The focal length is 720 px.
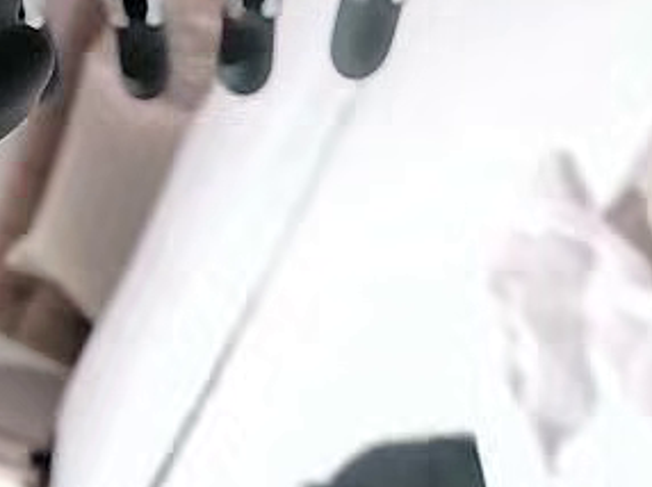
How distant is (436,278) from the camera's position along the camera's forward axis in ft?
1.794

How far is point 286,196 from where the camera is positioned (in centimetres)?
80.6

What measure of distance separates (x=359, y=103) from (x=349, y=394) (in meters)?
0.335

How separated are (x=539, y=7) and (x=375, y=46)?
0.463m

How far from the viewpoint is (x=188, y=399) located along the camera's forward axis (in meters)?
0.802

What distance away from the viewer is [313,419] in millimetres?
590

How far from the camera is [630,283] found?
0.420 metres

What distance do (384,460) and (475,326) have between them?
103 millimetres

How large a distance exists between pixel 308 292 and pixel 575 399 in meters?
0.316

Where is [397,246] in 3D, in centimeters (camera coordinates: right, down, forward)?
(5.4, 0.3, 60.3)

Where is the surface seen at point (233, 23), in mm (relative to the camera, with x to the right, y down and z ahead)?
(-21, -52, 171)

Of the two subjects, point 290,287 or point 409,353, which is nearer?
point 409,353

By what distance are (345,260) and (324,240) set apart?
0.053m

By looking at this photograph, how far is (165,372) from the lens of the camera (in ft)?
2.780

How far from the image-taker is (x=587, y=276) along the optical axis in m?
0.445

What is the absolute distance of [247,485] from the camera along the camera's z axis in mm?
632

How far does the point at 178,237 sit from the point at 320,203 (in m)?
0.287

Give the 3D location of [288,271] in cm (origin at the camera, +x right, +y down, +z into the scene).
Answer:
(-3.7, 2.9, 73.7)

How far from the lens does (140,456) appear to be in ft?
2.680
